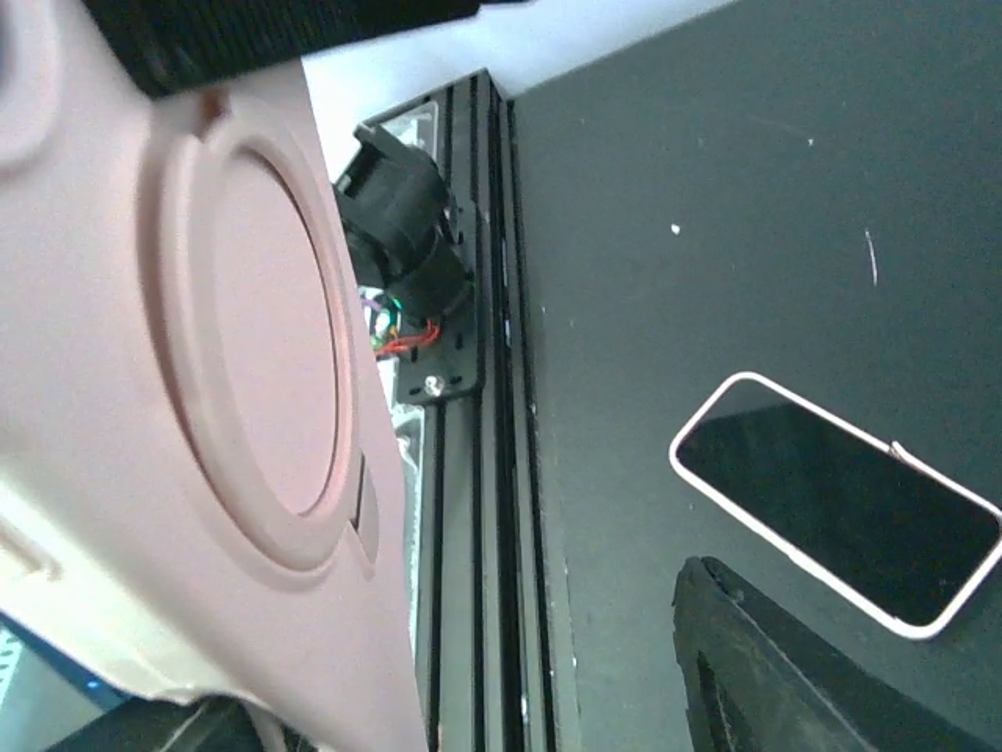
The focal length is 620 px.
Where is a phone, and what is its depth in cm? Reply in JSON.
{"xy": [893, 533], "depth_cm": 29.6}
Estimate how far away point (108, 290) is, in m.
0.046
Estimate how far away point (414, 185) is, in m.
0.402
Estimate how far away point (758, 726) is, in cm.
6.8
